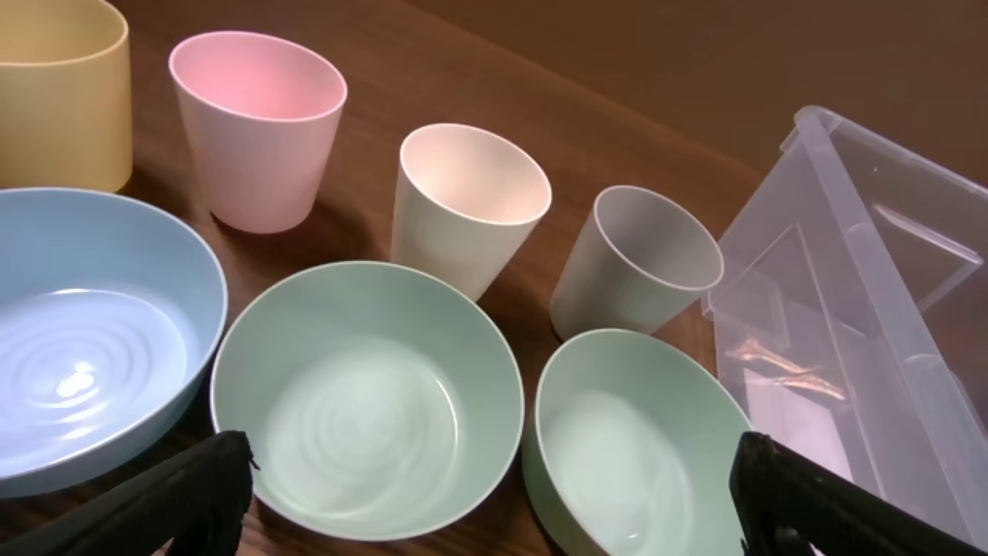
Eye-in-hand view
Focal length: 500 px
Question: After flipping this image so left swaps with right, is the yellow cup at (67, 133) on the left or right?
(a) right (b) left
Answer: a

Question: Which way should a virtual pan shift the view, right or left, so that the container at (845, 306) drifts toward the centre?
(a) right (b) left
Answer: a

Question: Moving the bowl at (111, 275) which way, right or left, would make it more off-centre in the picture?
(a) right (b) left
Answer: b

